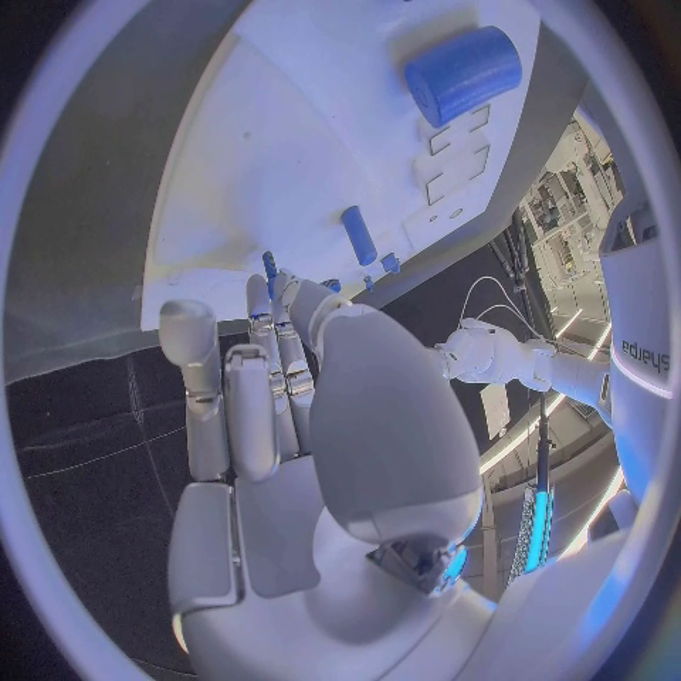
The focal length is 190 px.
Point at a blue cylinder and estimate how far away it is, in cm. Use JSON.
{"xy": [353, 220], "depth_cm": 14.0}
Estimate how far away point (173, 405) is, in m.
0.55
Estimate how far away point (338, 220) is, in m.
0.16
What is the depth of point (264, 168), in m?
0.09
